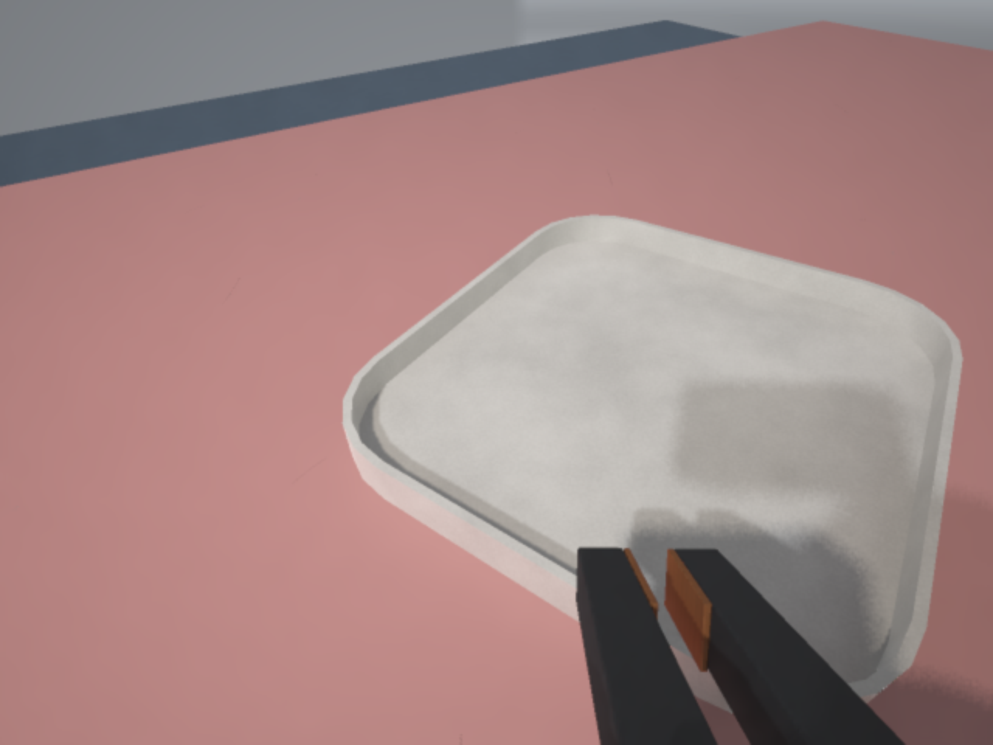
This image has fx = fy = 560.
**Question:** Looking at this frame, how far are the fingertips from the tray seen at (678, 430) in meters?
**Answer:** 0.087

**Question:** How far in the gripper's pointing direction does pixel (36, 329) lie beyond the fingertips in meters?
**Answer:** 0.140

**Question:** Needed: the hand-frame displacement taking the fingertips to pixel (266, 219). Measure in meters.
**Answer:** 0.155 to the left; 0.093 up; 0.218 forward

